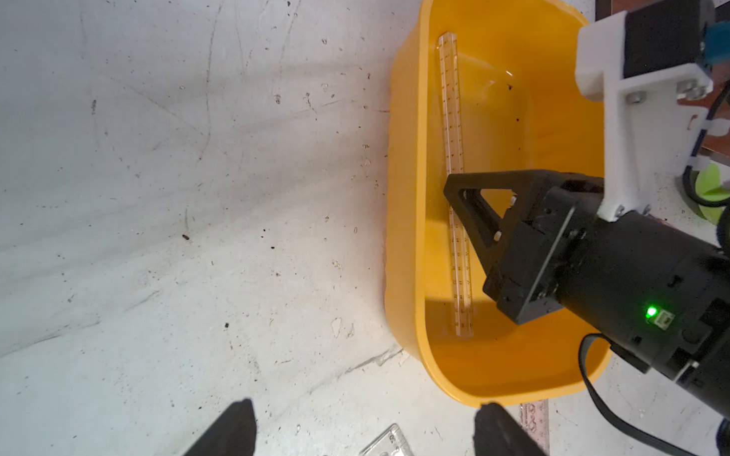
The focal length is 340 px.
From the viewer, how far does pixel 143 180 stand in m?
0.187

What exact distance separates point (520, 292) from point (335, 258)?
0.114 m

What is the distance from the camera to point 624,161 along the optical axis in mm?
153

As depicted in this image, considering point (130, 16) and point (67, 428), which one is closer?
point (67, 428)

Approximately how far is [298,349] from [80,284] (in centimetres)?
11.8

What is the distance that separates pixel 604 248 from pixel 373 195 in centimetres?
13.8

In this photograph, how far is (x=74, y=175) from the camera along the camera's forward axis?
0.176 meters

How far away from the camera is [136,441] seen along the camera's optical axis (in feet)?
0.578

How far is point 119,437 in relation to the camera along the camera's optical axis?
0.174 metres

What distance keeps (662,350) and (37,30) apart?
325 millimetres

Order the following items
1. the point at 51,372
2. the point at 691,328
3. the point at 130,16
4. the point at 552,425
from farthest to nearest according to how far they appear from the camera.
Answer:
the point at 552,425 > the point at 130,16 > the point at 51,372 > the point at 691,328

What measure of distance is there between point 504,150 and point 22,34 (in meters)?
0.313

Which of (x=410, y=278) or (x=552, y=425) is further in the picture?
(x=552, y=425)

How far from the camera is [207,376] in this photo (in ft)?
0.627

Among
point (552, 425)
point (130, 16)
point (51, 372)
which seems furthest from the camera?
point (552, 425)

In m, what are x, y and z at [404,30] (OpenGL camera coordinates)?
(0.030, 0.141, -0.258)

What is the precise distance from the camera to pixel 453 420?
25.0cm

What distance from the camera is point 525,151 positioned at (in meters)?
0.293

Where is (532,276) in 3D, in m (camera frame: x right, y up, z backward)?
(0.079, -0.022, -0.157)

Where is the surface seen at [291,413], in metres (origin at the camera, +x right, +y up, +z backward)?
(-0.045, -0.107, -0.207)

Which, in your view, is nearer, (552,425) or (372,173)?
(372,173)

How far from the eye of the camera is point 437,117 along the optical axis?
0.260m

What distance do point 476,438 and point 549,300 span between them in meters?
0.103
